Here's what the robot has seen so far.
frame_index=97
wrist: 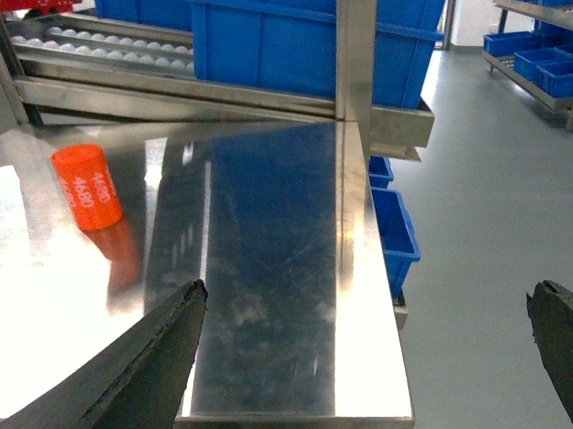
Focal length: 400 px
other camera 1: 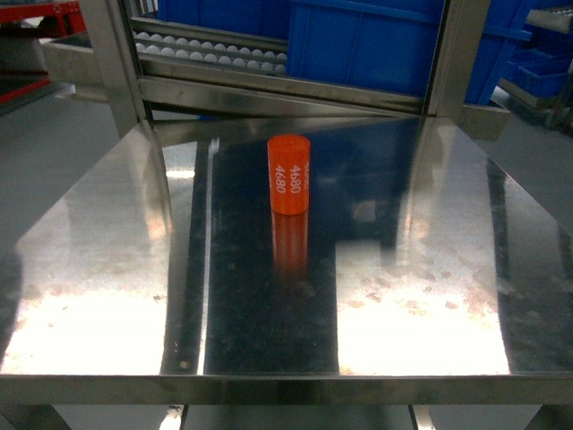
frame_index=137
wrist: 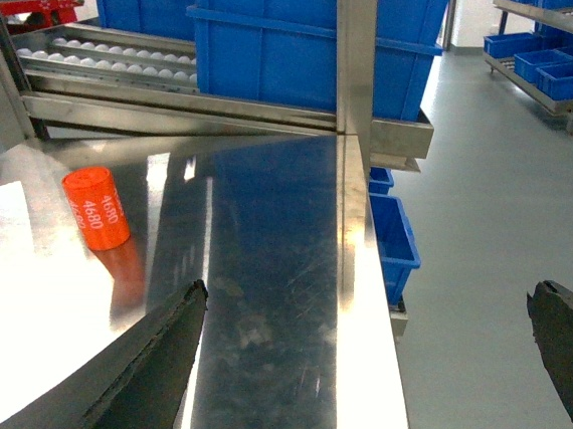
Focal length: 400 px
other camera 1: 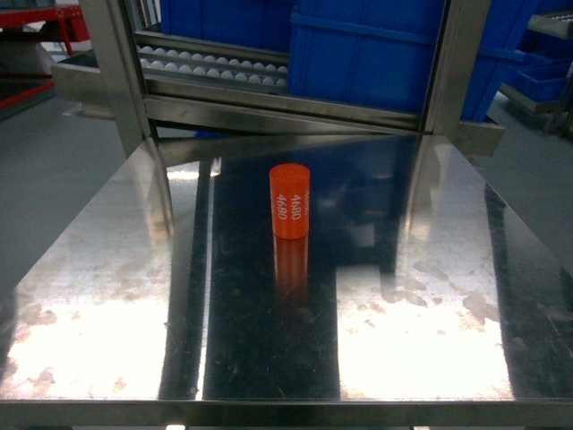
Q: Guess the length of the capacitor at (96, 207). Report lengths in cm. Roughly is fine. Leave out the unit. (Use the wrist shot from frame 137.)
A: 9
